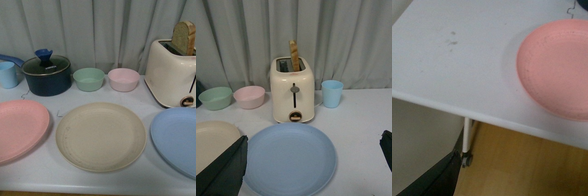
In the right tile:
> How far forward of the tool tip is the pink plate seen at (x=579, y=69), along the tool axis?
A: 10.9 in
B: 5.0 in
A
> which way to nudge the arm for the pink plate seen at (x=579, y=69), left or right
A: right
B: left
A
